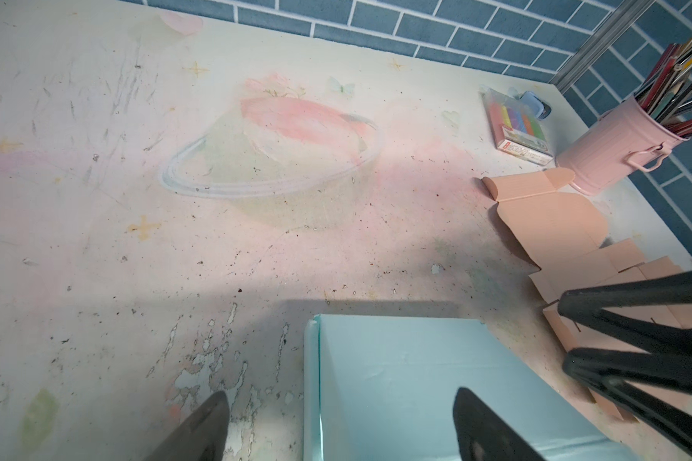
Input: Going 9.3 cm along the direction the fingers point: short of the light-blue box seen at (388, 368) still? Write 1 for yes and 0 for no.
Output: 0
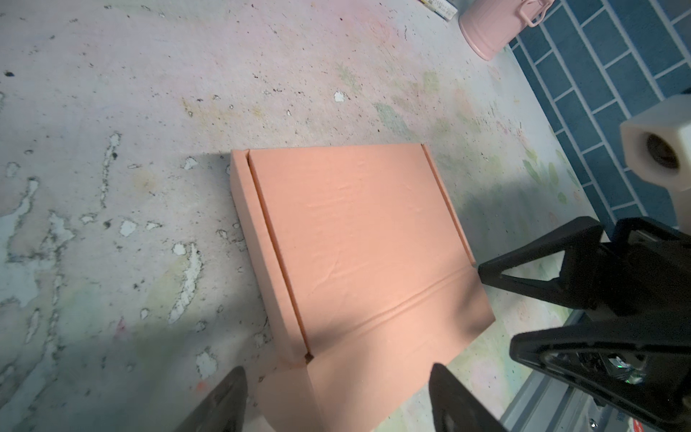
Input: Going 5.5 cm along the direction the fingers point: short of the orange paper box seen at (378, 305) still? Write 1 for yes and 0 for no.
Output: 0
